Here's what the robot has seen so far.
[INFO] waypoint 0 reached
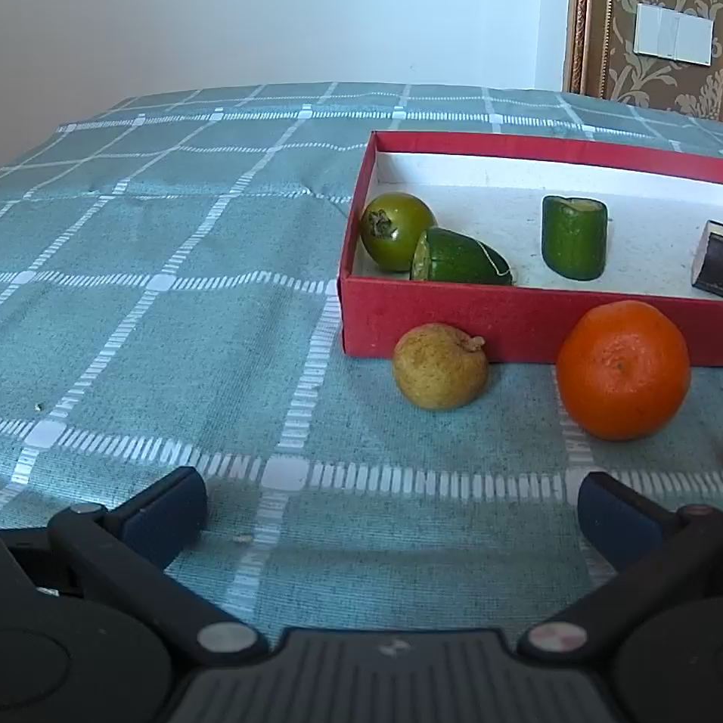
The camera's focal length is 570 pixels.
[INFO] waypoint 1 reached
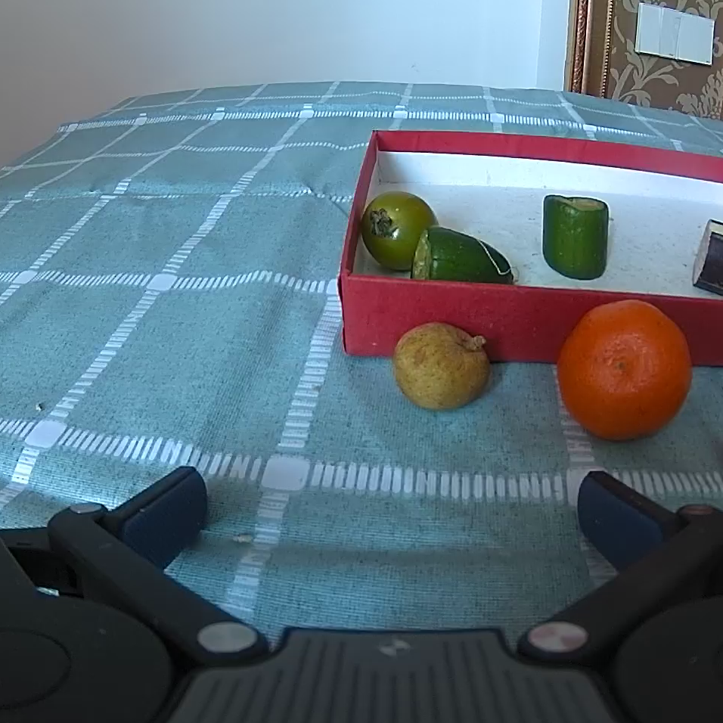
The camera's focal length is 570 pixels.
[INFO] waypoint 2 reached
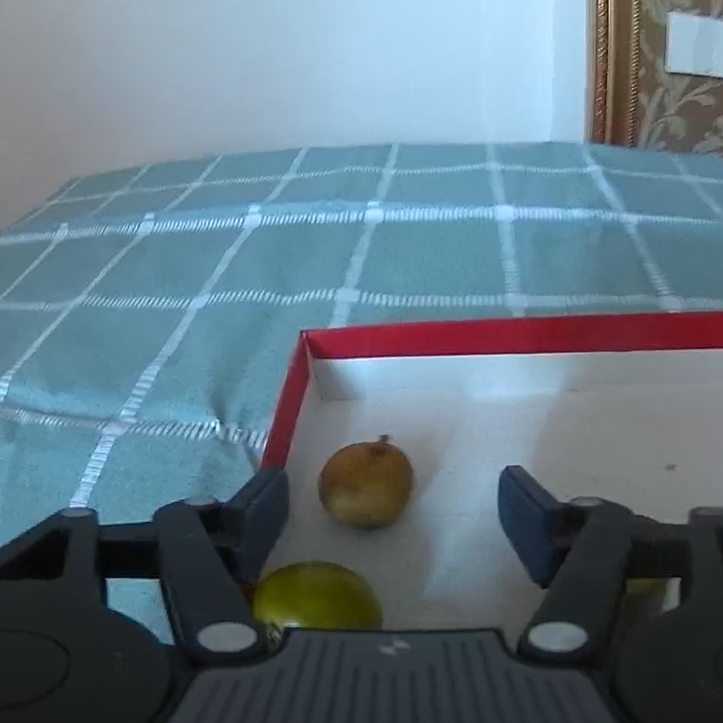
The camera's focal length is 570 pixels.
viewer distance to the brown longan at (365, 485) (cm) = 17
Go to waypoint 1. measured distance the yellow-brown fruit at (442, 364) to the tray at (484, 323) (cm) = 3
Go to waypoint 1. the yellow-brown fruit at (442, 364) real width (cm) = 3
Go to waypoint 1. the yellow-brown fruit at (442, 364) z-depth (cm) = 17
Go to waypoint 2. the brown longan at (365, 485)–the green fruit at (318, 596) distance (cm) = 5
